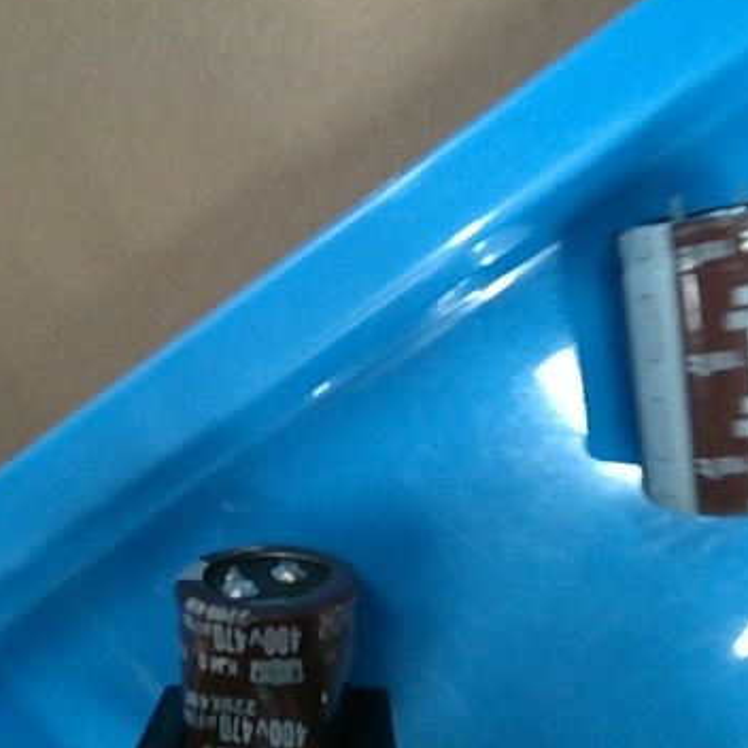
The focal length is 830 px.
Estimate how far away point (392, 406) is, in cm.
14.8
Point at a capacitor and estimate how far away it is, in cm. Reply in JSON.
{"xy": [264, 634], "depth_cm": 12.7}
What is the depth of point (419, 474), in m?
0.152
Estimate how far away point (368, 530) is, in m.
0.155
